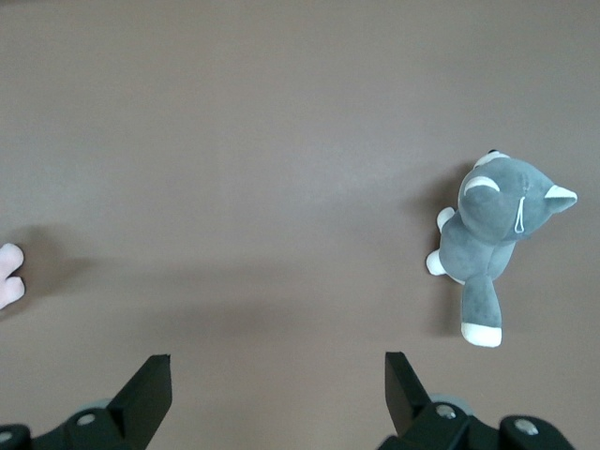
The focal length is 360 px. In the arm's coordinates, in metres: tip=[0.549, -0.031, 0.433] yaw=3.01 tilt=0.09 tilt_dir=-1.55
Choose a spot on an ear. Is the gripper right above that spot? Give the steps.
Ear: pixel (559, 199)
Spot straight below the gripper: (297, 256)
Offset right in the picture: about 0.331 m
Offset up in the picture: about 0.082 m
Picture right, in the arm's axes = (cos(yaw), sin(yaw)) = (cos(3.01), sin(3.01)) = (-0.991, 0.131)
Picture up, in the arm's axes = (-sin(yaw), cos(yaw)) = (-0.131, -0.991)
Move = offset right * picture right + offset up * picture up = 0.331 * (-0.991, 0.131) + 0.082 * (-0.131, -0.991) = (-0.339, -0.038) m
Goal = tip + move = (0.549, -0.031) + (-0.339, -0.038) = (0.210, -0.069) m
Distance to move = sqrt((-0.339)^2 + (-0.038)^2) = 0.341 m
Lined up (within 0.02 m)? 0.341 >= 0.02, so no
